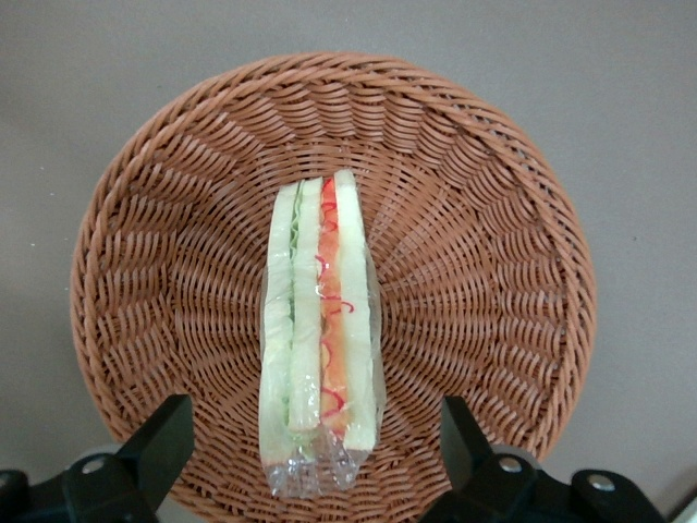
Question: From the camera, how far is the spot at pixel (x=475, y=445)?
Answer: 4.5 in.

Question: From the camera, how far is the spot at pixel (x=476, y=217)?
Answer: 10.5 in.

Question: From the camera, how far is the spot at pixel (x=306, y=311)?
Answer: 7.5 in.

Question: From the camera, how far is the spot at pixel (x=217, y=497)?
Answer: 10.5 in.

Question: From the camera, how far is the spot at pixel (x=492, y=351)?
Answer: 11.0 in.

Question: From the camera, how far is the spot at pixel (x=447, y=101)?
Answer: 8.2 in.

